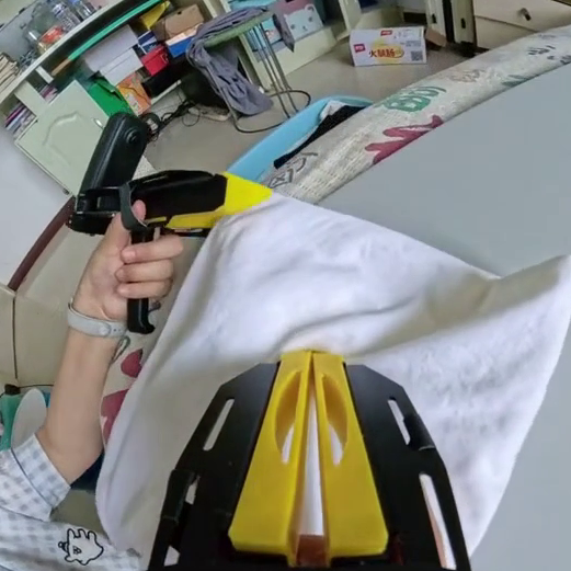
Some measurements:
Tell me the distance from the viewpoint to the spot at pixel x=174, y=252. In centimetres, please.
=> 29.7 cm or so.
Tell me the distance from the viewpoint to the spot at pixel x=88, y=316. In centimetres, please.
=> 30.3 cm or so.
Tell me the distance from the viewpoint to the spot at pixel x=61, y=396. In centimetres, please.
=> 30.1 cm or so.
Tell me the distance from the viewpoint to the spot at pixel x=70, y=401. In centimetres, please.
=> 30.1 cm or so.
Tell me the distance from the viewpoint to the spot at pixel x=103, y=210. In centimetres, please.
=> 28.9 cm or so.
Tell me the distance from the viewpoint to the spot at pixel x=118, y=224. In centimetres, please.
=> 28.6 cm or so.
